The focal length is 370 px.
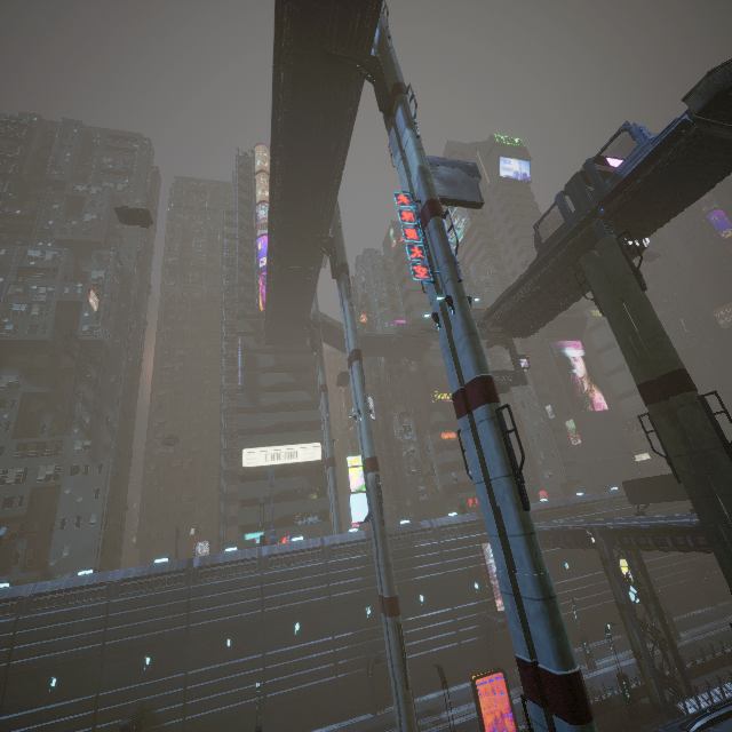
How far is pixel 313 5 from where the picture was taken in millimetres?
20172

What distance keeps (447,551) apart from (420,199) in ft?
114

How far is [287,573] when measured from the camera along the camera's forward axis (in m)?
33.8

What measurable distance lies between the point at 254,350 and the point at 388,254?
112 feet

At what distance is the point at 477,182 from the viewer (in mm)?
21047

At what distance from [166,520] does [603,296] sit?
239 feet

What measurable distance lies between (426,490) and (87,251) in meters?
63.2

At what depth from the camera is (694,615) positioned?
41.4 meters

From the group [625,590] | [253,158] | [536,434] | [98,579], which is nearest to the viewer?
[625,590]

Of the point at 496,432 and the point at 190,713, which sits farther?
the point at 190,713

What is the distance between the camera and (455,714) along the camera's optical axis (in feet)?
95.0

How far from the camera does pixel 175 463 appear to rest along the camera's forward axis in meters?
68.8

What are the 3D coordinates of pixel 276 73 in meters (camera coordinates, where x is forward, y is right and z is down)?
(23.59, -5.79, -18.84)

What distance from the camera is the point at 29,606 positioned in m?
28.7

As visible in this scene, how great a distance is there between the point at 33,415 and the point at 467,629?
57395mm

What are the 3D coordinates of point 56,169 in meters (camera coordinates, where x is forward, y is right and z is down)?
(59.81, -50.56, -32.06)

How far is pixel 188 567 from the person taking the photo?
1280 inches

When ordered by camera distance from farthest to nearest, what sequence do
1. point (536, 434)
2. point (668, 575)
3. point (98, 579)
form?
point (536, 434)
point (668, 575)
point (98, 579)

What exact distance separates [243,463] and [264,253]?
115ft

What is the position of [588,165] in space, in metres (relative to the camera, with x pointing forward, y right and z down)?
(22.55, 13.70, -12.37)

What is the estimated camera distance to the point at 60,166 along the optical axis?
60.2m

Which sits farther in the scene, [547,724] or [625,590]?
[625,590]

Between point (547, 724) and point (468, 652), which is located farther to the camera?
point (468, 652)
